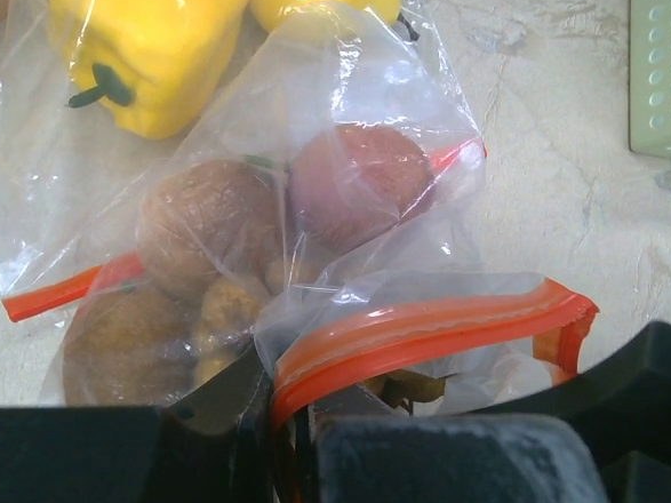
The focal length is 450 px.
> Is the gripper's aim off the yellow pepper at (146, 42) by no more than 0.045 m?
No.
> Is the gripper going to be short of the yellow pepper at (146, 42) even after moving 0.045 m in the direction it points?
Yes.
